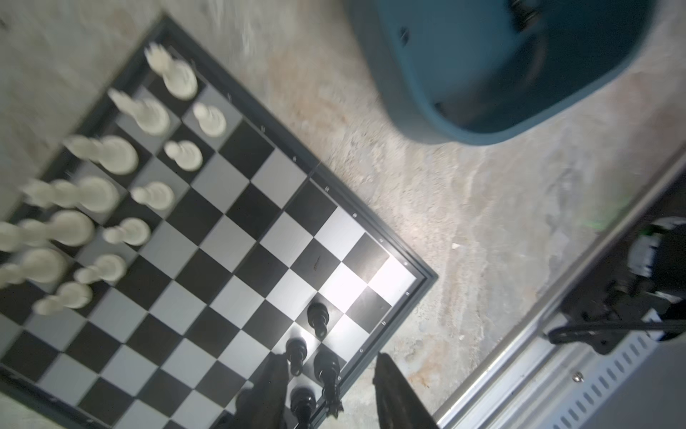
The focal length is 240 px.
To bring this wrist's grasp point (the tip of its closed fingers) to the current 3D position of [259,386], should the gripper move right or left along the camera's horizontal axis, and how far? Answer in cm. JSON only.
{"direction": "left", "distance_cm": 2.2}

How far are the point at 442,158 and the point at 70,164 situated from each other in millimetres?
262

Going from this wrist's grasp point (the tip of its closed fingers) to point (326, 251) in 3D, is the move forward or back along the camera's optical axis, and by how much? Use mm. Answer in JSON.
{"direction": "forward", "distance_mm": 83}

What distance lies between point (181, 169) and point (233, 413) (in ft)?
0.565

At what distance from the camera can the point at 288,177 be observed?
6.59 inches

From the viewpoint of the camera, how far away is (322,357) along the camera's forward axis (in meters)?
0.188

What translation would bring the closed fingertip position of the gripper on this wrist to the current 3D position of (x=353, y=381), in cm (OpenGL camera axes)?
(1.9, -6.5, -10.0)

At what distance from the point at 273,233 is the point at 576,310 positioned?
29.0 cm

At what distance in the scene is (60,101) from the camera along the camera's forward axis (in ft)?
0.532

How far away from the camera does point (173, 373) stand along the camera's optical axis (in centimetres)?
17.4

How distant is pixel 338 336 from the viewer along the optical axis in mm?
188

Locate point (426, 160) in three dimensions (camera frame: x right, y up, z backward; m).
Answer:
(0.080, 0.053, -0.200)

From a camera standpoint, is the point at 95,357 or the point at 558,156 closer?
the point at 95,357

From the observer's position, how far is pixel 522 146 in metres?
0.211

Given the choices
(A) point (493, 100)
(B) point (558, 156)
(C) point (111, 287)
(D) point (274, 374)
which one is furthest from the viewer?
(B) point (558, 156)

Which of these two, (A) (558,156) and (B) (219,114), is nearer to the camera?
(B) (219,114)

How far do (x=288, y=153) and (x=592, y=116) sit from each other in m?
0.275

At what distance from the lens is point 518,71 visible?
0.194 meters

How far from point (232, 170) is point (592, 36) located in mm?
259

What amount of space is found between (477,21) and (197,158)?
23.2cm

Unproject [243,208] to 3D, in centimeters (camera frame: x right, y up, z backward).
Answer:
(-6.1, 1.3, -16.6)

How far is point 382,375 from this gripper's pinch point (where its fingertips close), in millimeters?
22

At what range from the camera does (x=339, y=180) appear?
0.171 m

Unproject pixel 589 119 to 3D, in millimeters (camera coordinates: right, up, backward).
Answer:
(234, 92, -217)

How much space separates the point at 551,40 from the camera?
0.612ft

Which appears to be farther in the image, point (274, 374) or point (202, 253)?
point (202, 253)

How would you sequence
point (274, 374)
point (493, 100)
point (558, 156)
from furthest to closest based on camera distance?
point (558, 156) → point (493, 100) → point (274, 374)
